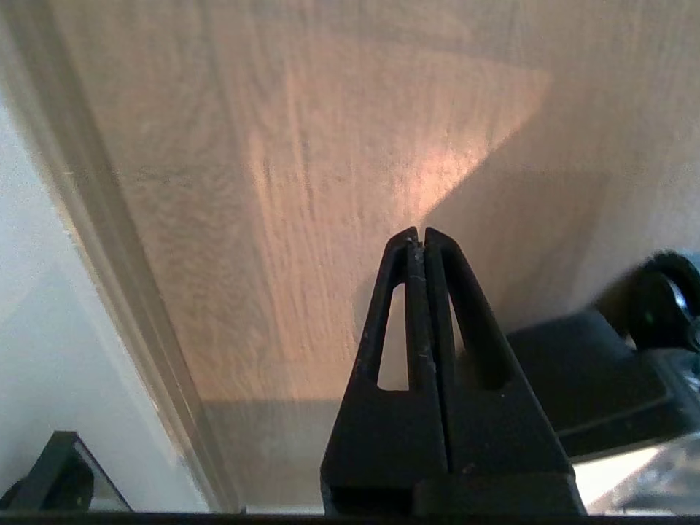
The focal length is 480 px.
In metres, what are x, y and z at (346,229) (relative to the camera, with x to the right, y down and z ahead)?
(-0.004, -0.036, 0.522)

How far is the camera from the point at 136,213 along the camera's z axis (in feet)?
1.69

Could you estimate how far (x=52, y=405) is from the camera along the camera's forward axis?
43.6 cm

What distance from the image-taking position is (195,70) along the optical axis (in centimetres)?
42.0

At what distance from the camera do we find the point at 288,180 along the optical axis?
486 mm

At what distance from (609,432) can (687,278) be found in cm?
20.5

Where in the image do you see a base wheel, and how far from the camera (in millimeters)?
[697, 299], 438 millimeters

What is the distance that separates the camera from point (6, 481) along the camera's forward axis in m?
0.38

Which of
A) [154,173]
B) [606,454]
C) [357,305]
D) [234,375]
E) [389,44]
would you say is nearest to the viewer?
[606,454]

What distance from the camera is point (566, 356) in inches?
18.09

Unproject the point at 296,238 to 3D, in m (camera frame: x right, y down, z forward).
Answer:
(-0.059, -0.026, 0.531)

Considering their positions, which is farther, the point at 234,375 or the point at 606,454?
the point at 234,375

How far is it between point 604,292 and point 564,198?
158 millimetres

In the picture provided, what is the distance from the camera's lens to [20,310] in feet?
1.29

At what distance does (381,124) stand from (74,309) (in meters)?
0.34

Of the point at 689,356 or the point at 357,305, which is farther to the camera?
the point at 357,305

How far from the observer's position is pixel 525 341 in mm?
523

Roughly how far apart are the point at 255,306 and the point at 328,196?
0.19 m
